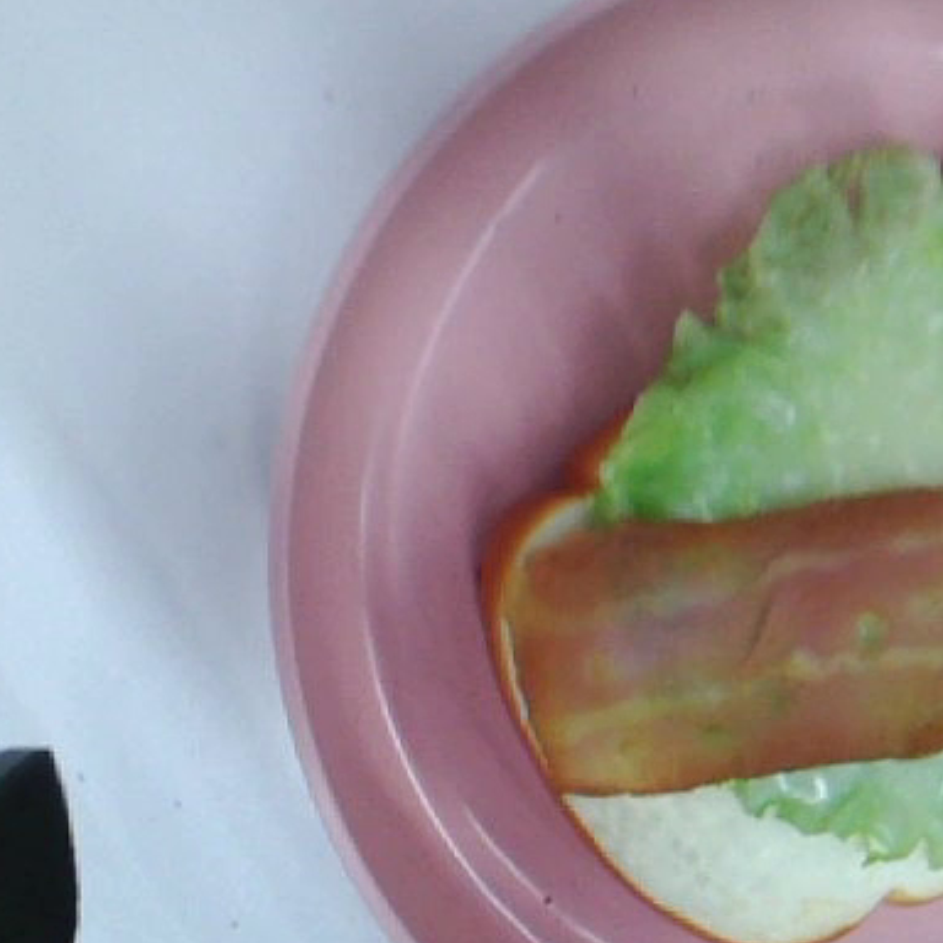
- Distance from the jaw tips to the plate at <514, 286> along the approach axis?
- 118 millimetres
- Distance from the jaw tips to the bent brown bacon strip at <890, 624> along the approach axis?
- 75 millimetres
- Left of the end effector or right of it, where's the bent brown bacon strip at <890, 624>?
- Right
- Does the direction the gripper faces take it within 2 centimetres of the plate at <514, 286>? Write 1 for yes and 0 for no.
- 0
